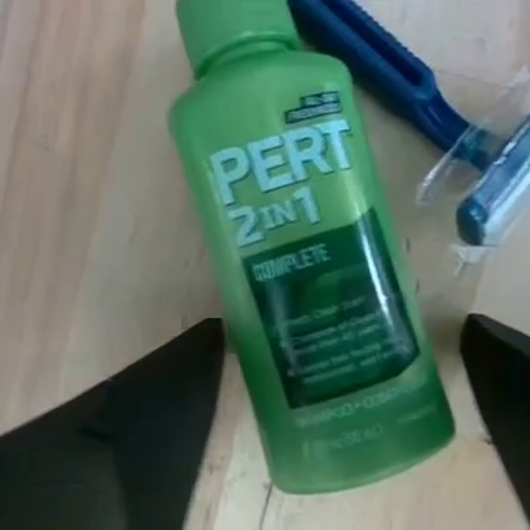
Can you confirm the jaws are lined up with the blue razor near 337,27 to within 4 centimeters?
No.
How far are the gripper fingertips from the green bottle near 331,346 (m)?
0.03 meters.
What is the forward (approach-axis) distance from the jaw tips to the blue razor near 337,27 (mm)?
15 millimeters.
